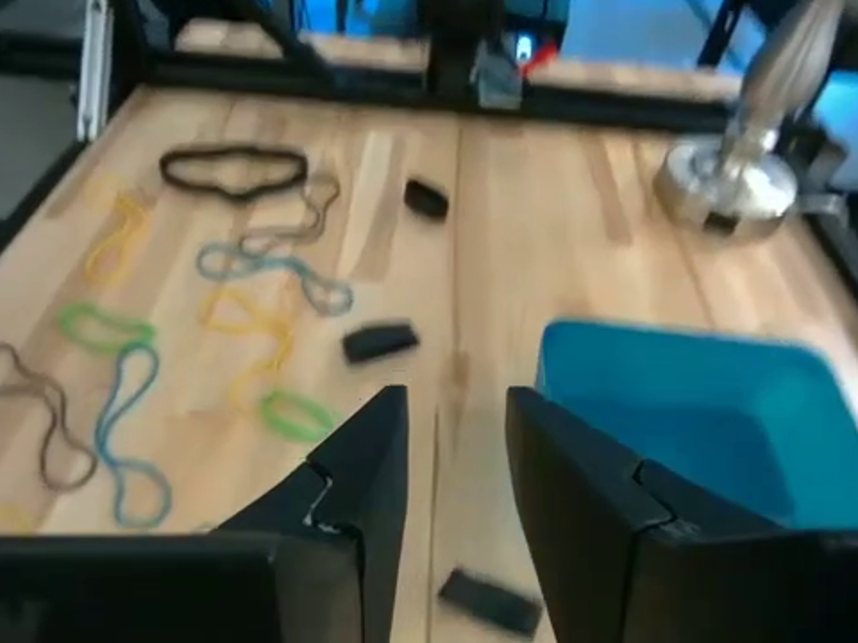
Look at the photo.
What is the Euclidean distance from the gripper fingertips to the blue bin at column 723, row 404? Report lengths in millimeters. -> 370
